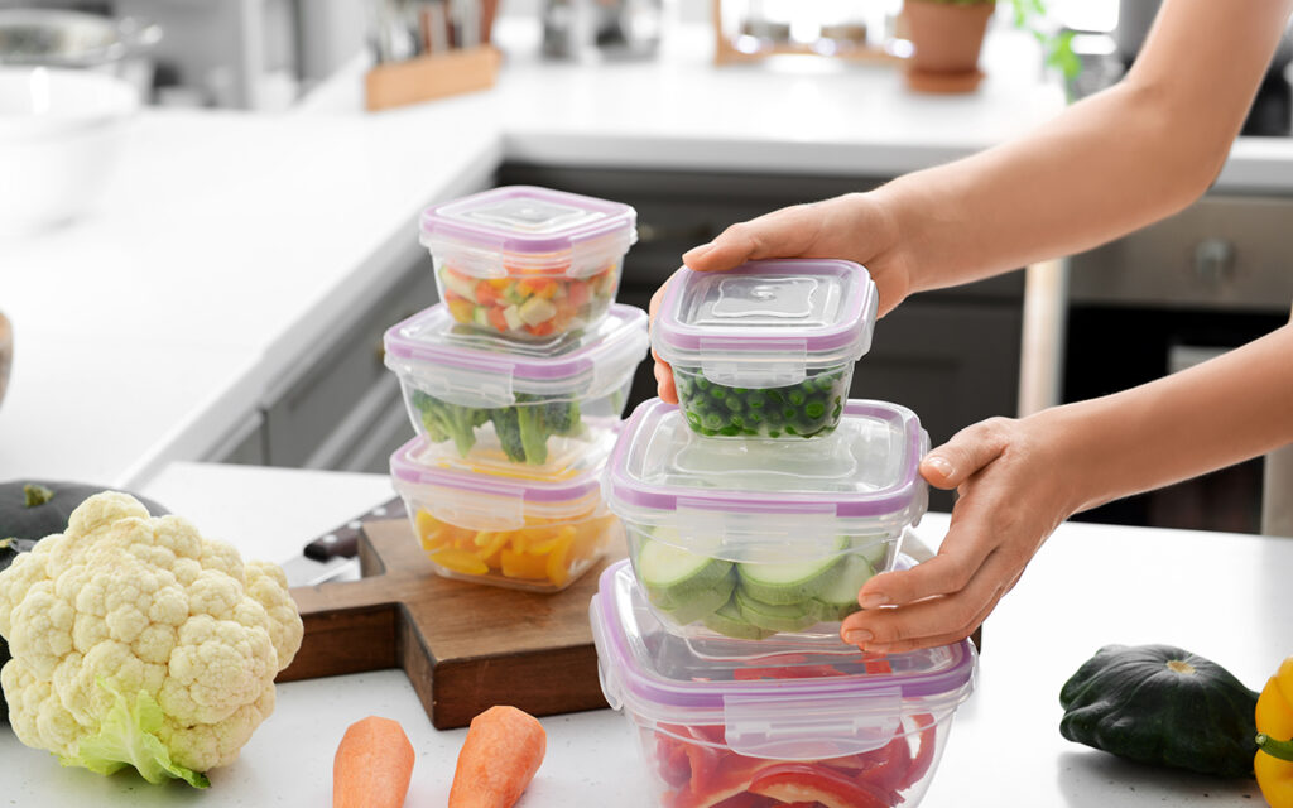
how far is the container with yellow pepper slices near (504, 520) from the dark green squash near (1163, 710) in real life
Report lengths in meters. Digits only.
0.39
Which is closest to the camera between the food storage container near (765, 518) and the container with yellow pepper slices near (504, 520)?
food storage container
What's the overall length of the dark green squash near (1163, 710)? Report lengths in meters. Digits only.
0.10
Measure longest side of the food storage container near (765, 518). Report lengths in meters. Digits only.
0.15
